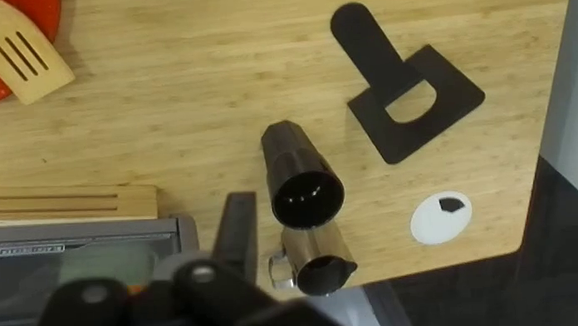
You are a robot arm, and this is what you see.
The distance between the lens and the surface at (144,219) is 71.3 centimeters.
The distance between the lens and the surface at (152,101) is 71.4 centimeters.
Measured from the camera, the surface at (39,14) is 61.0 centimeters away.
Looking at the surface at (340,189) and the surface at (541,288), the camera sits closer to the surface at (340,189).
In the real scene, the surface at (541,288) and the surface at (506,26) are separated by 168.5 centimeters, point to point.
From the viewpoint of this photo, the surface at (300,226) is 69.1 centimeters away.
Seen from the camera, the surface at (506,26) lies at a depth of 76.2 centimeters.
